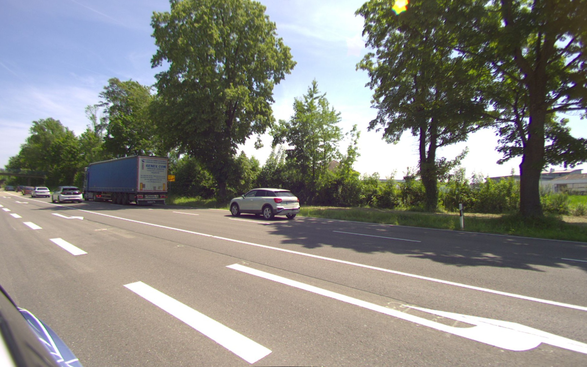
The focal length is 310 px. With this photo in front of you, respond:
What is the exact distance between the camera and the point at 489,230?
1126 cm

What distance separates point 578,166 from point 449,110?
5.65m

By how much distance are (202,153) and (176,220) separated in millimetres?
13896

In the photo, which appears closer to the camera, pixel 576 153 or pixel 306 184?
pixel 576 153

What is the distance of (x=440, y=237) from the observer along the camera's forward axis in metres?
9.46

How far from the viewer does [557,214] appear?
12363 mm

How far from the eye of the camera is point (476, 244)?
8.10 metres

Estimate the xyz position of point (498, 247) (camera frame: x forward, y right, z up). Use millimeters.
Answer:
(7853, 5398, -1627)

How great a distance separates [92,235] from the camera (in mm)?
9487

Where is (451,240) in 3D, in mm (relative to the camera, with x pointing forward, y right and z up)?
(8908, 4750, -1647)

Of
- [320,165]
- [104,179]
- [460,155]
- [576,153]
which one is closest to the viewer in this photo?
[576,153]

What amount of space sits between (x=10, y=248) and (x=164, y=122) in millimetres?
20401

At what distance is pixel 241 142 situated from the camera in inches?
1048

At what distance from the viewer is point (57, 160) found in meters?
74.7

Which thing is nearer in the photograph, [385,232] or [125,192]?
[385,232]

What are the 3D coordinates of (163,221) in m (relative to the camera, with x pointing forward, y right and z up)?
(13.93, -5.75, -1.72)

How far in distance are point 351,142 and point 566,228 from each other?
15.8 metres

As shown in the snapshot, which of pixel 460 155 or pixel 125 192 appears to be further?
pixel 125 192

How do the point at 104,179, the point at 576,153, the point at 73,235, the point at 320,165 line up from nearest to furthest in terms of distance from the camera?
1. the point at 73,235
2. the point at 576,153
3. the point at 320,165
4. the point at 104,179

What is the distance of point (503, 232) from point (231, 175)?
65.3ft

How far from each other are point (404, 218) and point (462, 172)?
11912 millimetres

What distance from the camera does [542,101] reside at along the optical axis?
1268 centimetres

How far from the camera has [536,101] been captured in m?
12.8
